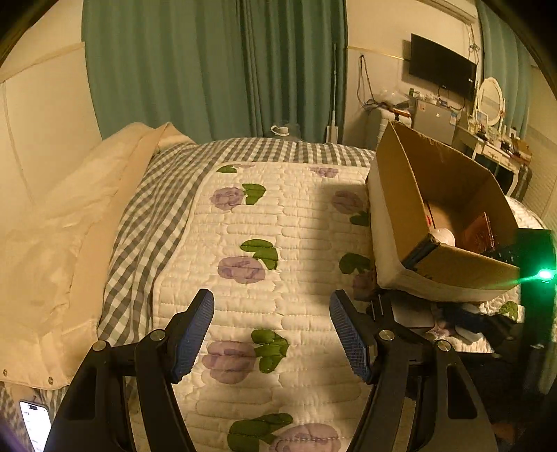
shallower of point (293, 336) and point (293, 99) = point (293, 336)
farther of point (188, 169) and point (296, 306) = point (188, 169)
point (115, 254) depth (from camera) = 227 mm
